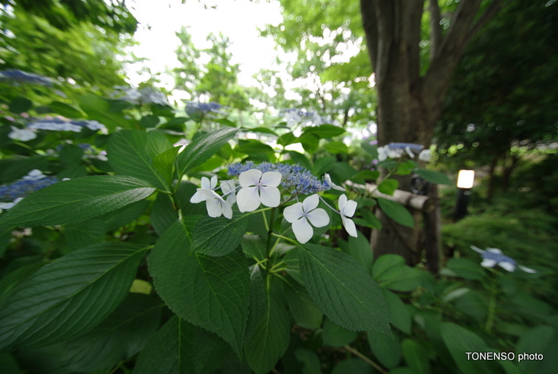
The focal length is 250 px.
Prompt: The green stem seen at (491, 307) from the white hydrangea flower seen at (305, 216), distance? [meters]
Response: 0.658 m.

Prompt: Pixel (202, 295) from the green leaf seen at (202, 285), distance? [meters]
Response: 0.009 m.

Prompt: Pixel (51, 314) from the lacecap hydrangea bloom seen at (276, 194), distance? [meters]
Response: 0.235 m.

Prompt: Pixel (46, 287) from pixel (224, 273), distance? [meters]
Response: 0.173 m.

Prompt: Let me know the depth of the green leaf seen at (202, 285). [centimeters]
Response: 23.0 cm.

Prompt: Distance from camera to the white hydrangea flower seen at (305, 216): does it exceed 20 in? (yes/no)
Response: No.

